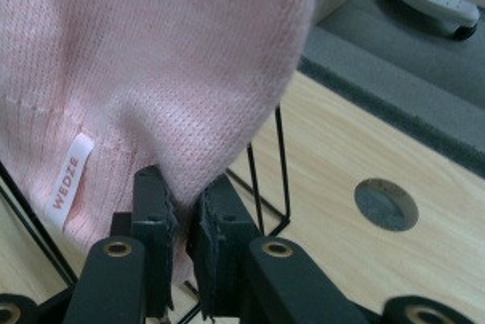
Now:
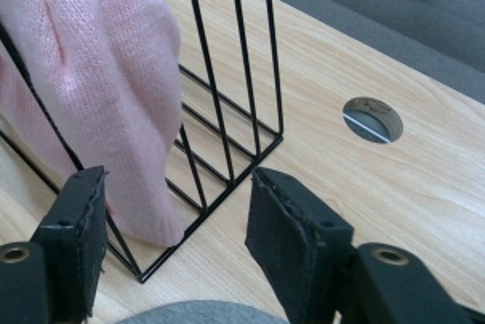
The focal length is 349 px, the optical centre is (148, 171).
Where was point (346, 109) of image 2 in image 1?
[358, 189]
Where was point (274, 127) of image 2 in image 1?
[280, 207]
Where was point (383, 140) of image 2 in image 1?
[396, 226]
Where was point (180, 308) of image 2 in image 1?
out of view
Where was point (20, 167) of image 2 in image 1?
[23, 237]
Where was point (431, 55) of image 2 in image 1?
[458, 105]
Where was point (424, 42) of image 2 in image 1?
[451, 91]
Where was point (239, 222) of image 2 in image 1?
hidden
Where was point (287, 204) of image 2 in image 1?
on the gripper
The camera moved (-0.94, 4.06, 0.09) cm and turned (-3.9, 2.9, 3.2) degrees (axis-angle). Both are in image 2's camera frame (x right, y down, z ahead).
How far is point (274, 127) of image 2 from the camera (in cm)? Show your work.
In image 1: (280, 207)
Lens distortion: small
Corrected for the turn = (280, 207) rotated by (3.9, -2.9, -3.2) degrees = (261, 176)
Disparity in y = 176 - 127 = 49 px
Pixels from centre = 176 - 171 = 5 px
Depth = (focal length × move down - pixels from centre × move ahead) / disparity = (349 × 4.06 - 5 × 0.09) / 49 = (1416.94 - 0.45) / 49 = 1416.49 / 49 = 28.9 cm
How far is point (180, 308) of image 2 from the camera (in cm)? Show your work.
In image 1: out of view, so can't triangulate
Depth by eye ≈ 20.9 cm
